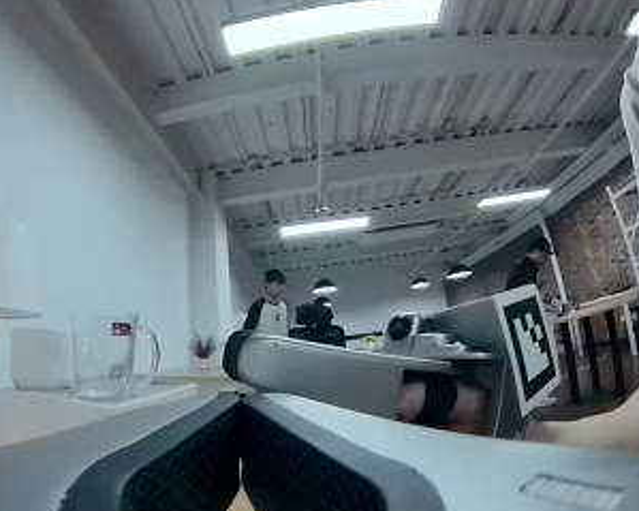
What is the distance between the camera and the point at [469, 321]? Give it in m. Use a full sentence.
In camera coordinates, the point at [469, 321] has a depth of 0.203 m.

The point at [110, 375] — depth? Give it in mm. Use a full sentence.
The point at [110, 375] is at a depth of 288 mm.

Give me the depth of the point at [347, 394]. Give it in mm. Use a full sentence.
The point at [347, 394] sits 154 mm from the camera.

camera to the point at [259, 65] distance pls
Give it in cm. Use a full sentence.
The range from the camera to the point at [259, 65] is 179.2 cm.

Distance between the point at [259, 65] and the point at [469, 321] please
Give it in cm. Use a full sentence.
The actual distance between the point at [259, 65] and the point at [469, 321] is close to 205.2 cm.

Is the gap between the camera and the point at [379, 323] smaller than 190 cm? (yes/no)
no

